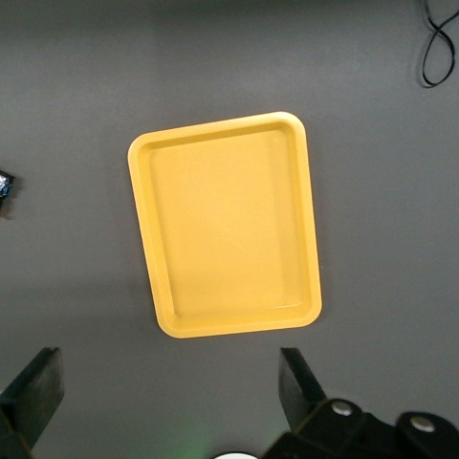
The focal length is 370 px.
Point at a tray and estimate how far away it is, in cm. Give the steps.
Location: (222, 186)
Edges: (214, 123), (236, 332)
Size in pixels = √((236 − 214)² + (332 − 123)²) = 210 px
True size ≈ 33.2 cm
Distance = focal length × true size ÷ size in pixels = 370 × 33.2 ÷ 210 = 58.5 cm
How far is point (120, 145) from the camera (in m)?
0.59
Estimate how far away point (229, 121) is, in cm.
53.9
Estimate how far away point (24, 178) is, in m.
0.62
